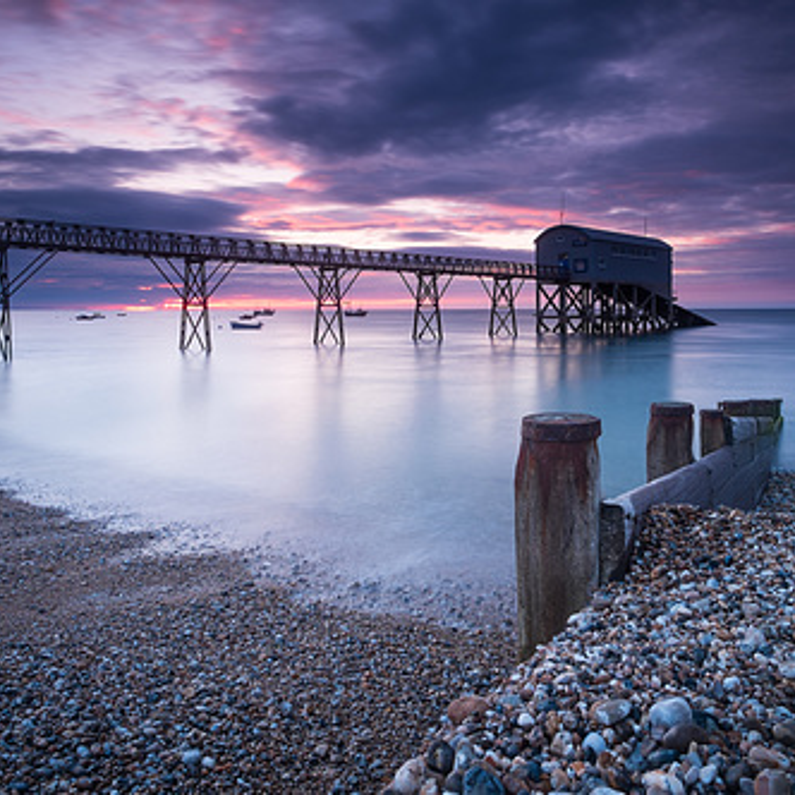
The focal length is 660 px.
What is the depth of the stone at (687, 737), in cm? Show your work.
Endpoints: (662, 745), (704, 729)
Actual span ≈ 16.6 cm
Span in pixels = √((704 − 662)² + (745 − 729)²) = 45 px
Depth = focal length × actual span / span in pixels = 660 × 16.6 / 45 = 243.5 cm
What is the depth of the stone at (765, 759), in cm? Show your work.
Endpoints: (746, 759), (789, 759)
Actual span ≈ 15.0 cm
Span in pixels = 789 − 746 = 43 px
Depth = focal length × actual span / span in pixels = 660 × 15.0 / 43 = 230.2 cm
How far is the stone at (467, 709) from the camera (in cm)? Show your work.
Endpoints: (448, 718), (484, 698)
Actual span ≈ 18.7 cm
Span in pixels = √((484 − 448)² + (718 − 698)²) = 41 px
Depth = focal length × actual span / span in pixels = 660 × 18.7 / 41 = 301.0 cm
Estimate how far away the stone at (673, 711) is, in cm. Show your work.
Endpoints: (648, 713), (692, 713)
Actual span ≈ 17.0 cm
Span in pixels = 692 − 648 = 44 px
Depth = focal length × actual span / span in pixels = 660 × 17.0 / 44 = 255.0 cm
